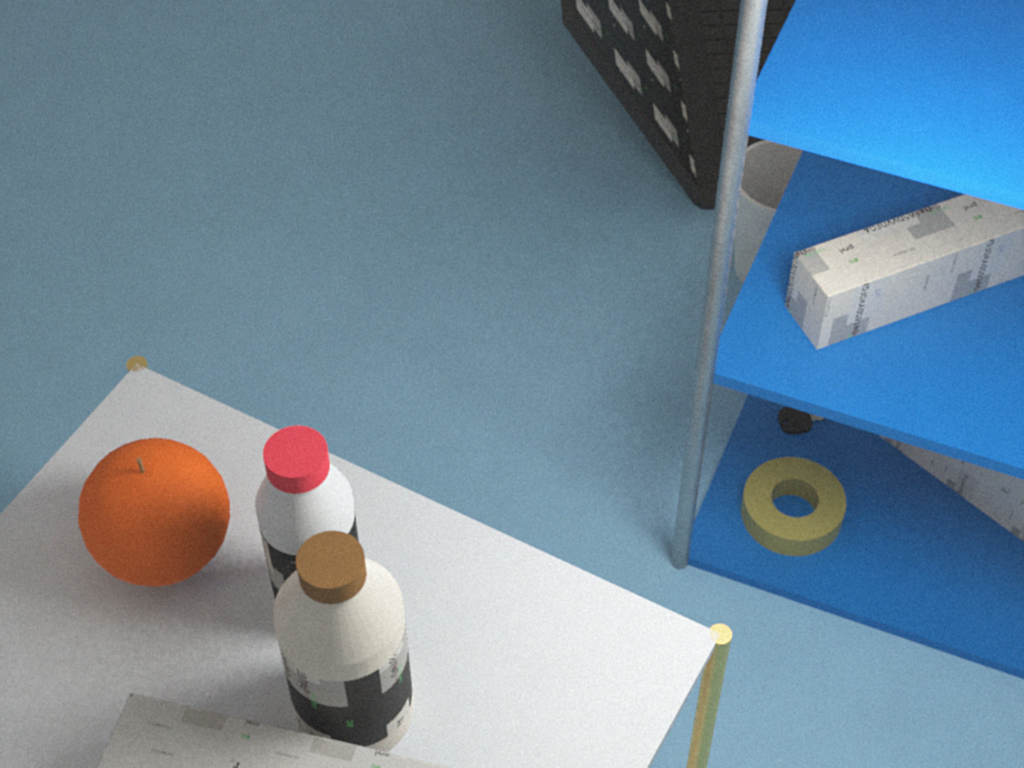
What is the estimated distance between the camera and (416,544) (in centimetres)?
90.0

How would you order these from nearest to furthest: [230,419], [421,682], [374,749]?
[374,749] < [421,682] < [230,419]

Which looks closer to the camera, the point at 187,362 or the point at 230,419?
the point at 230,419

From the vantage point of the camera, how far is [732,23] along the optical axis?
1.47m

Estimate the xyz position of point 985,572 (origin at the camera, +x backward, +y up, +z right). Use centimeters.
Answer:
(-111.7, -12.5, 31.5)

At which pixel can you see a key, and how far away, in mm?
(796, 421), 1193 mm

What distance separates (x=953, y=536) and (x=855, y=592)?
8.4cm

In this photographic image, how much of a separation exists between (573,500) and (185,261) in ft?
1.23

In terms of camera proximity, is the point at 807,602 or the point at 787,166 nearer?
the point at 807,602

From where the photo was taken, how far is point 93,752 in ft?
2.70

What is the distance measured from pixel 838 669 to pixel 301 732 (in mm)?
428

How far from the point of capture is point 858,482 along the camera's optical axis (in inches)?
45.83

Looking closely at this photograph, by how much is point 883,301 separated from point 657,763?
317mm

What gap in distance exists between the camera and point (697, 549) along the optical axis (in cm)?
113.0

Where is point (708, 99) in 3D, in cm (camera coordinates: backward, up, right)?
(-140.9, 23.9, 16.5)

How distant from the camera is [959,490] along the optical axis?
3.785 ft

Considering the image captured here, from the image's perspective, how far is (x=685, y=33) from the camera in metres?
1.46

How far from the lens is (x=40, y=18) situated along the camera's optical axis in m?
1.50
